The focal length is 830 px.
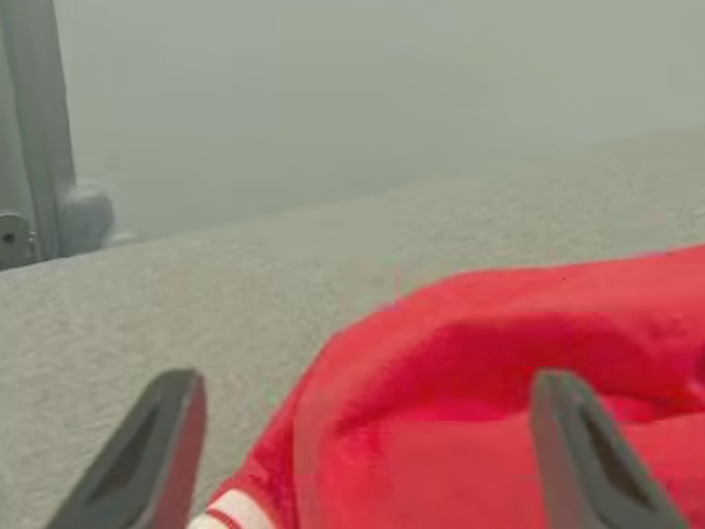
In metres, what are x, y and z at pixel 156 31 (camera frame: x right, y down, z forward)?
(-0.142, -0.167, 0.615)

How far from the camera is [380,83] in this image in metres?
0.741

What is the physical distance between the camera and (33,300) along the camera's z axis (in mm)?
321

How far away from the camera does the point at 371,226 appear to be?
398mm

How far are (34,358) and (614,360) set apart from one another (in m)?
0.197

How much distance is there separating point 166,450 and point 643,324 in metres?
0.121

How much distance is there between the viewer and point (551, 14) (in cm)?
79.6

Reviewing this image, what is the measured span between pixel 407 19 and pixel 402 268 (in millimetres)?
413

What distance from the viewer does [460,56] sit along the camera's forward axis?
0.768 m

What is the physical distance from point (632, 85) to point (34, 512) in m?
0.825

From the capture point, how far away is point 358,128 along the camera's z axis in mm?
751

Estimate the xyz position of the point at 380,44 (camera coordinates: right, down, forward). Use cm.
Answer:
(2.3, -18.3, 71.9)

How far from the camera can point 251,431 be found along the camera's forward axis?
0.820 feet

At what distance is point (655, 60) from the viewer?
89.6 cm

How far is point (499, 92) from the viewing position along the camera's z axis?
81.3 centimetres

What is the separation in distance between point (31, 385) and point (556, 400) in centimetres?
21.6

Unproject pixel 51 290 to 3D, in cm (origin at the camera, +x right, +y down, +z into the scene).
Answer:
(-11.9, 1.1, 32.6)
